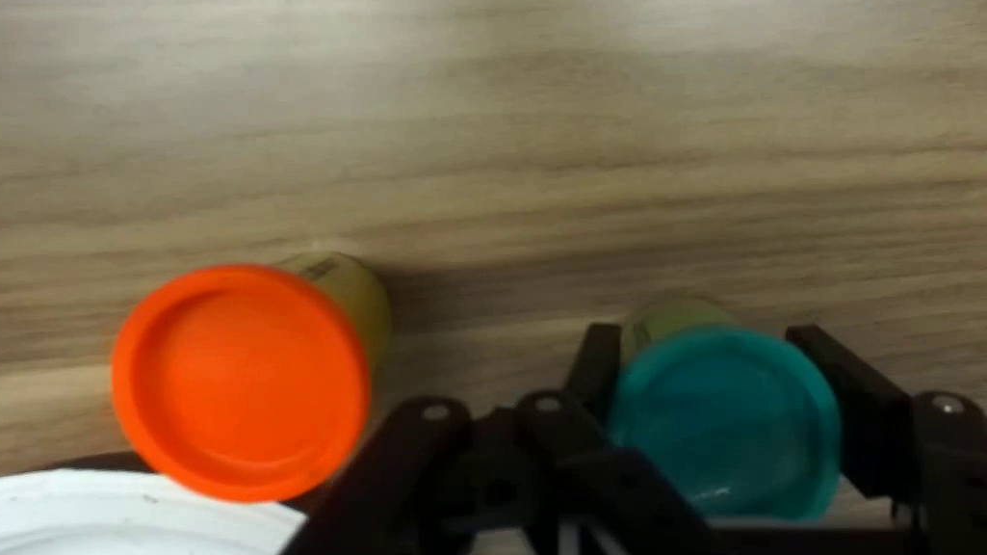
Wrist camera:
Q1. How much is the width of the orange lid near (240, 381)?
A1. About 5.1 centimeters

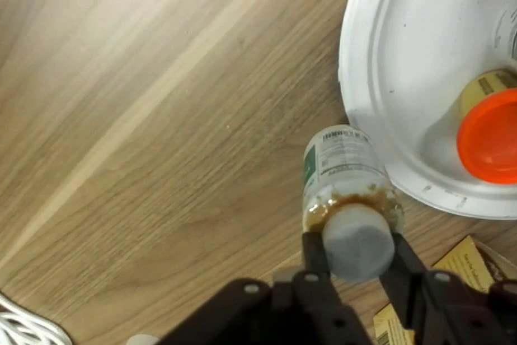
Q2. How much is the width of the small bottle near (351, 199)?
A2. About 4.0 centimeters

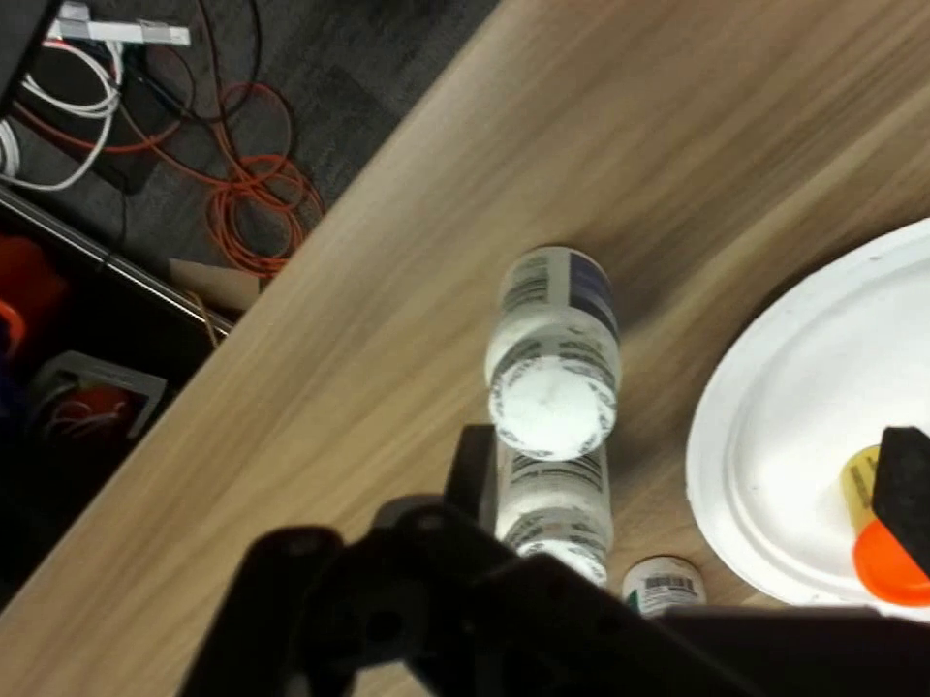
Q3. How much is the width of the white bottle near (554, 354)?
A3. About 4.3 centimeters

